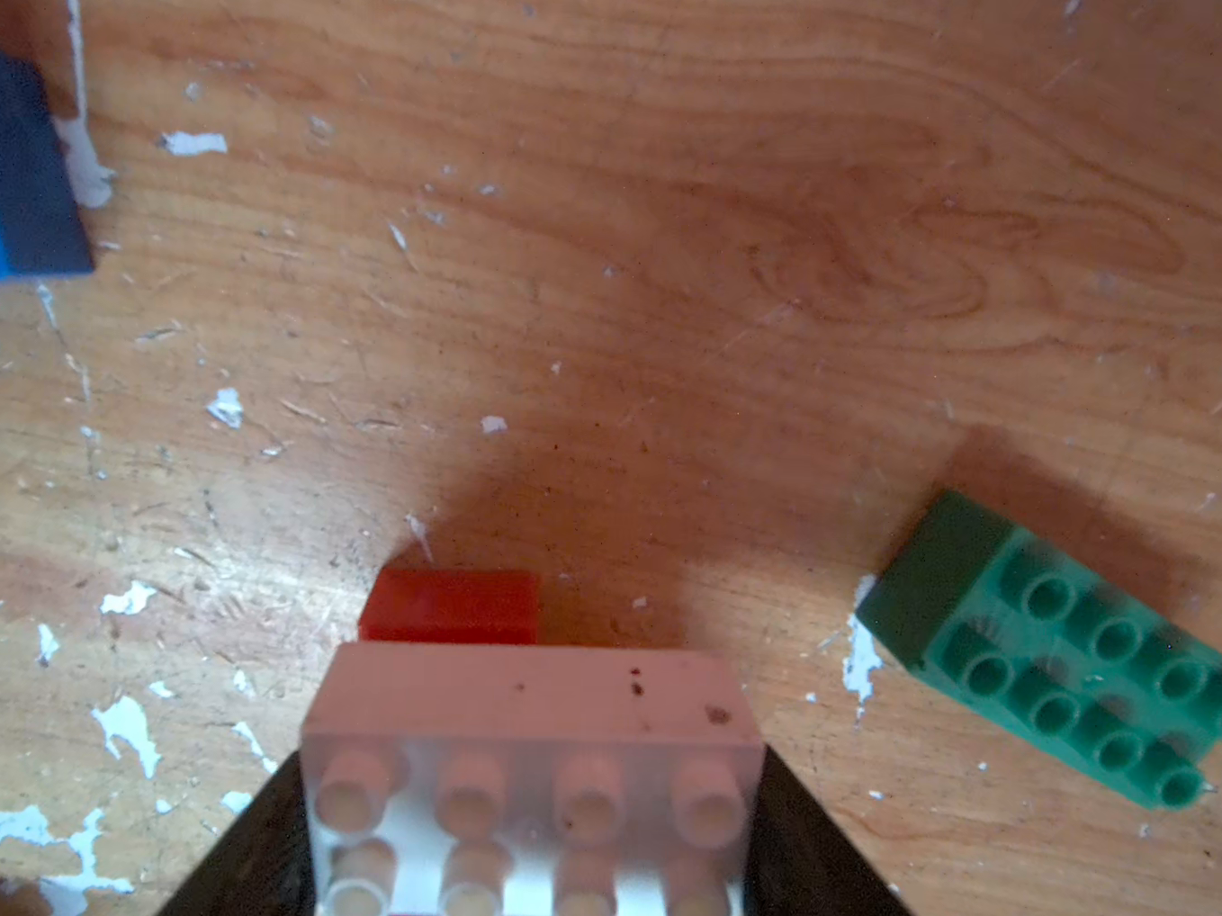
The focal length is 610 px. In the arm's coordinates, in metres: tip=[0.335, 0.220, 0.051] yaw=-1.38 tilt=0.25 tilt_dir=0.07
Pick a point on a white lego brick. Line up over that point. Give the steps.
White lego brick: at (530, 777)
Spot straight below the gripper: (538, 781)
Gap right in the picture: about -0.002 m
Gap up in the picture: about 0.011 m
Picture right, in the arm's axes = (cos(yaw), sin(yaw)) = (cos(-1.38), sin(-1.38)) = (0.190, -0.982)
Picture up, in the arm's axes = (-sin(yaw), cos(yaw)) = (0.982, 0.190)
Move = gap right * picture right + gap up * picture up = -0.002 * (0.190, -0.982) + 0.011 * (0.982, 0.190) = (0.010, 0.004) m
Target = tip + move = (0.335, 0.220) + (0.010, 0.004) = (0.345, 0.224) m
Length of the move = sqrt(0.010^2 + 0.004^2) = 0.011 m
Lined up already (within 0.02 m)? 0.011 < 0.02, so yes
